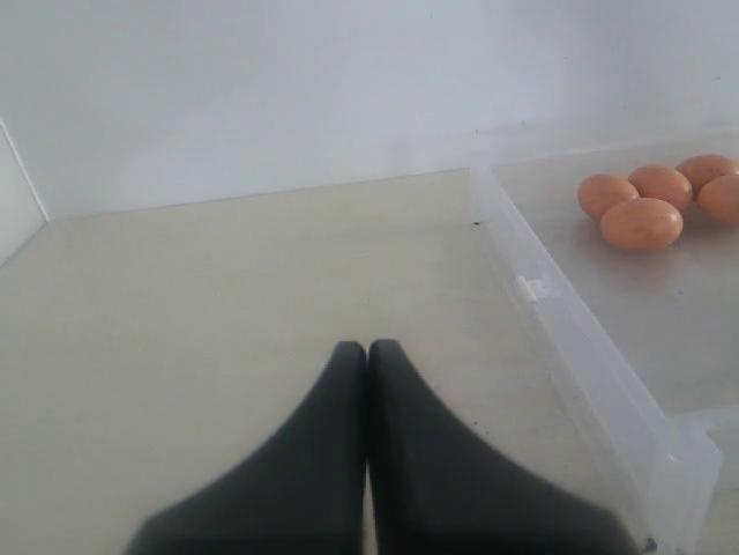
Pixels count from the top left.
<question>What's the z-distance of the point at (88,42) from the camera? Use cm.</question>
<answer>roughly 44.5 centimeters</answer>
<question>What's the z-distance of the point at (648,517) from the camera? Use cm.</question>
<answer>roughly 21.8 centimeters</answer>
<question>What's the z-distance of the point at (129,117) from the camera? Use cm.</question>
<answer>roughly 47.7 centimeters</answer>
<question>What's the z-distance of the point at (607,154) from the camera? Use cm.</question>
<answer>roughly 47.1 centimeters</answer>
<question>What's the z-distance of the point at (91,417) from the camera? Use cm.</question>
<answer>roughly 29.5 centimeters</answer>
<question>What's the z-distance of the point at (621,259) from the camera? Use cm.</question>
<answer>roughly 36.5 centimeters</answer>
